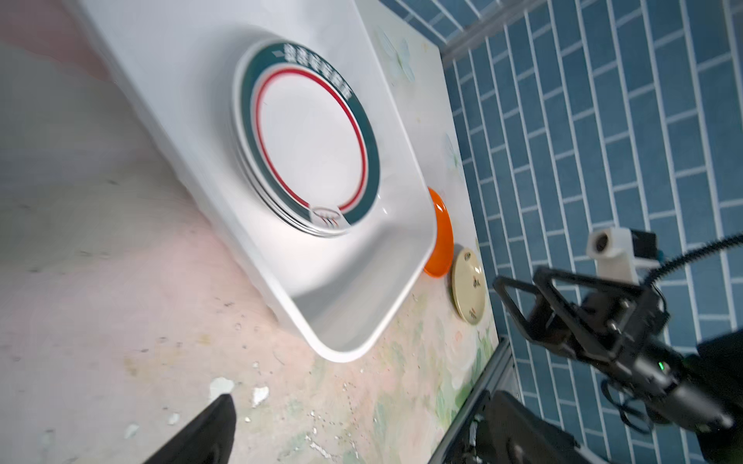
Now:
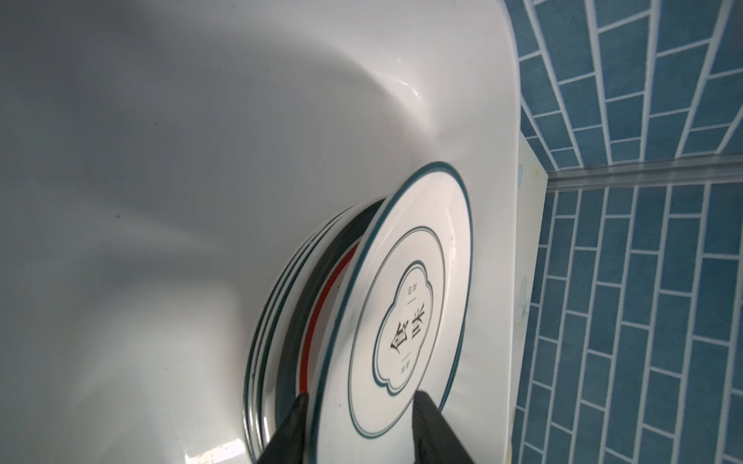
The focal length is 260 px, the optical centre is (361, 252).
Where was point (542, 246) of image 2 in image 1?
[458, 111]
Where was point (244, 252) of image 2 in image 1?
[208, 93]
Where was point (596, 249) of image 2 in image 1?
[494, 92]
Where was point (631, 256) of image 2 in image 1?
[518, 84]
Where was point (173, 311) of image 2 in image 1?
[183, 122]
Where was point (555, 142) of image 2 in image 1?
[428, 13]
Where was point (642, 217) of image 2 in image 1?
[516, 48]
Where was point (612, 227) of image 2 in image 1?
[499, 67]
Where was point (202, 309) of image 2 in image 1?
[198, 123]
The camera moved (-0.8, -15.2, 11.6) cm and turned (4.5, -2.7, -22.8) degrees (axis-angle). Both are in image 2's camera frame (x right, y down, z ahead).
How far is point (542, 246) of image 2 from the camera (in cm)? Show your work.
Same point in image 1: (458, 111)
Lens distortion: small, but non-square pixels can throw off triangulation
Depth: about 58.5 cm
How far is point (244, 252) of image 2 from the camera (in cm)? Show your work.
Same point in image 1: (208, 93)
Lens distortion: small, but non-square pixels can throw off triangulation
Depth: about 12.8 cm
